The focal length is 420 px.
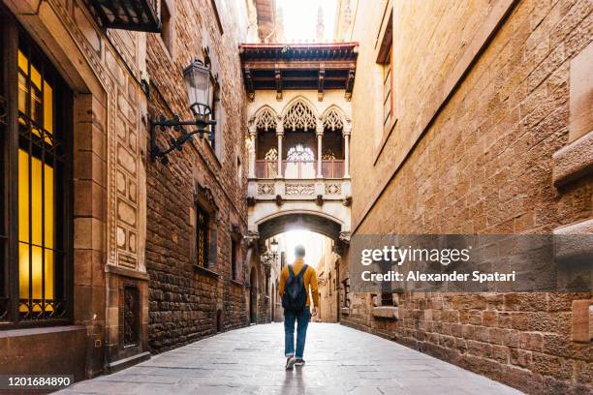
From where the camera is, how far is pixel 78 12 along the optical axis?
386 centimetres

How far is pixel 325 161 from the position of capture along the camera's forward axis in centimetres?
1731

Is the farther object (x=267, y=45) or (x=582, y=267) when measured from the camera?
(x=267, y=45)

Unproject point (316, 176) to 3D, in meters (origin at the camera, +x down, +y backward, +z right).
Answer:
(-0.83, -17.02, 0.80)

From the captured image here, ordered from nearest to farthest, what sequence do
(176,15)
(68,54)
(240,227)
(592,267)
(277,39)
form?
(592,267)
(68,54)
(176,15)
(240,227)
(277,39)

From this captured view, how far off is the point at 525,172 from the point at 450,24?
9.36 ft

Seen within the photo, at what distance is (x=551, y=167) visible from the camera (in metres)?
3.23

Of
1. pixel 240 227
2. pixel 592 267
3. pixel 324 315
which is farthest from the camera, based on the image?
pixel 324 315

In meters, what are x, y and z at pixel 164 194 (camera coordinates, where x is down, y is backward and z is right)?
(-0.05, -6.42, -2.00)

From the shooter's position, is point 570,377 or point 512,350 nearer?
point 570,377

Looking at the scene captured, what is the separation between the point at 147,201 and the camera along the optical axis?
18.5ft

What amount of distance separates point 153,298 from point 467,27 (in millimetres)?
5265

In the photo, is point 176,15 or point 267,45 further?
point 267,45

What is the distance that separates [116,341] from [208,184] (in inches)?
217

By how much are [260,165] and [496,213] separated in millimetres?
14217

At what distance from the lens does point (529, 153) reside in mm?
3561

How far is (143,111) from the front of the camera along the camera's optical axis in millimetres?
5586

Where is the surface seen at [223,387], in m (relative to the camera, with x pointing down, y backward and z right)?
(1.71, -3.81, -0.66)

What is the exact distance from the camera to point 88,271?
409cm

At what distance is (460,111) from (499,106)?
1059 mm

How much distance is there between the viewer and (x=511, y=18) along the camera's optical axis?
392cm

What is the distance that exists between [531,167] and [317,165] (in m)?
14.0

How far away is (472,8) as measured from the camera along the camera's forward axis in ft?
15.9
